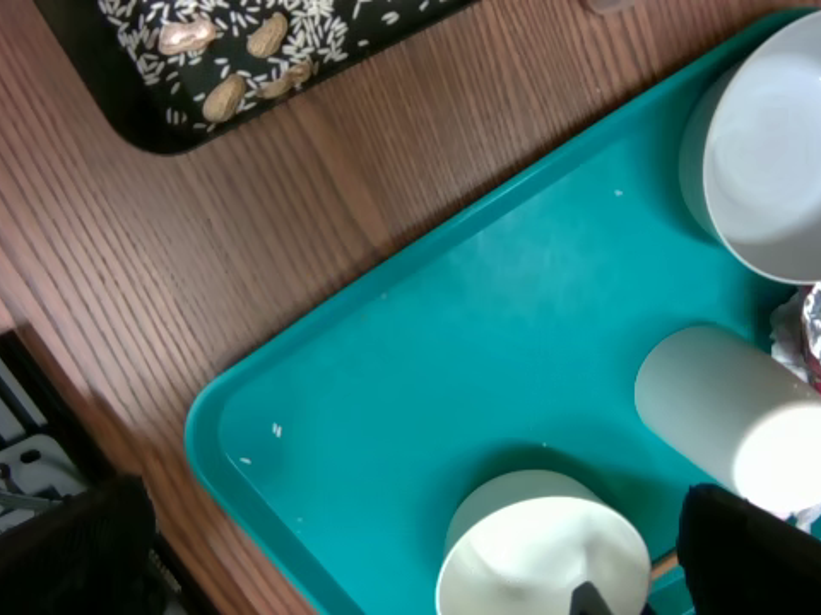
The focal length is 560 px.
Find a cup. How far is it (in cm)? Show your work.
Position in the image: (726, 404)
Edges: (706, 471), (783, 368)
Size in the image = √((783 - 706)² + (471 - 368)²) = 129 px
True size ≈ 6.0 cm
Depth = focal length × true size / size in the image = 560 × 6.0 / 129 = 26.0 cm
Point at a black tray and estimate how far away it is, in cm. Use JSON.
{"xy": [151, 108], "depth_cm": 26.4}
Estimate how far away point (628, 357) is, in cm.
31.9
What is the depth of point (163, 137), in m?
0.265
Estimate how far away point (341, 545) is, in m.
0.342
